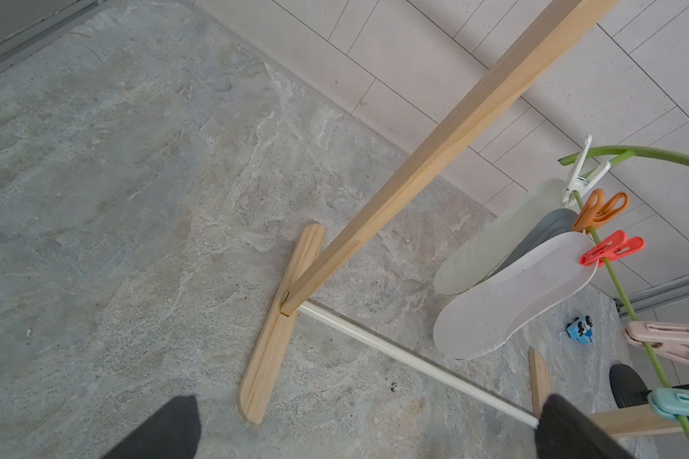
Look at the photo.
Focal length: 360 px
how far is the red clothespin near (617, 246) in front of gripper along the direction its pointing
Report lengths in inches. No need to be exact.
7 inches

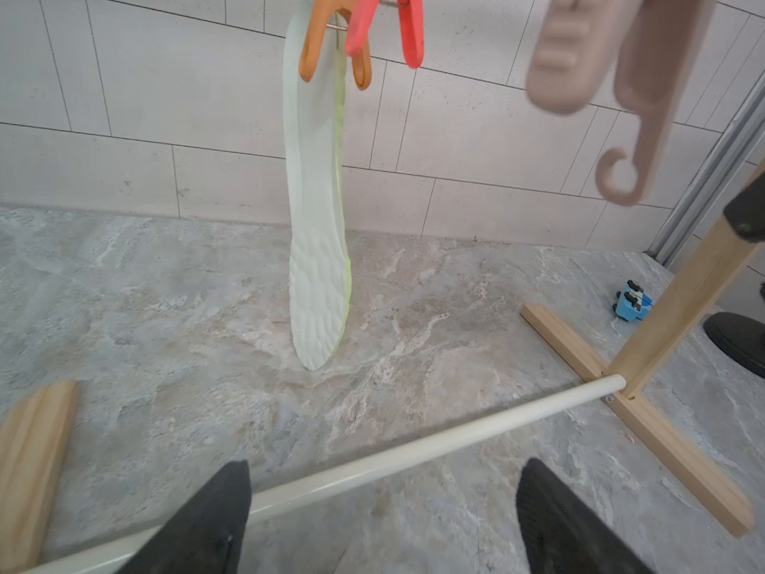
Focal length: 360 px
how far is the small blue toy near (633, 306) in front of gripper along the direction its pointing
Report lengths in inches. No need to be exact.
12 inches

